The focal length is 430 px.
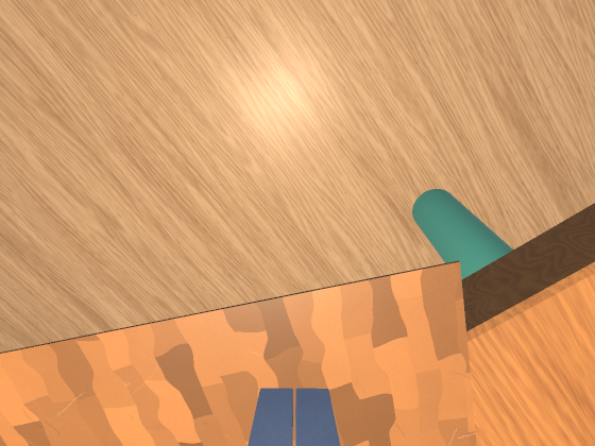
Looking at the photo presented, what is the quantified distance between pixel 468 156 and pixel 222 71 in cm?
49.6

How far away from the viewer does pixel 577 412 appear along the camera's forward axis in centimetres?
14.7

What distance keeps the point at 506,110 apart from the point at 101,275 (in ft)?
2.933

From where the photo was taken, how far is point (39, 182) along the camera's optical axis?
85.7cm

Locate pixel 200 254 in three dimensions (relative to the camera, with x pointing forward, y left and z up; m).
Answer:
(0.918, 0.209, -0.068)

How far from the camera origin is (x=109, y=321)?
978mm

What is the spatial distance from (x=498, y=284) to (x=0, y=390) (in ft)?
0.562

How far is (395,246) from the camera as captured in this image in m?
0.915

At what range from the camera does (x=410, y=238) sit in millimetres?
908

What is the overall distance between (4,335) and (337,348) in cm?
112.5

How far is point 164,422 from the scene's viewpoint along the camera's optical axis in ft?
0.481

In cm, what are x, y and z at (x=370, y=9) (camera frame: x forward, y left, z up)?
(75.0, -12.6, 37.0)

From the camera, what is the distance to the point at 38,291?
948 millimetres

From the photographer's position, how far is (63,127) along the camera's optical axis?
0.819m

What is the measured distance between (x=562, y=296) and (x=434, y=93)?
2.433ft

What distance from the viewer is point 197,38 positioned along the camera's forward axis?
0.765 meters

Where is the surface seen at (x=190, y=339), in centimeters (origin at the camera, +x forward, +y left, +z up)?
(13.4, 3.4, -3.7)
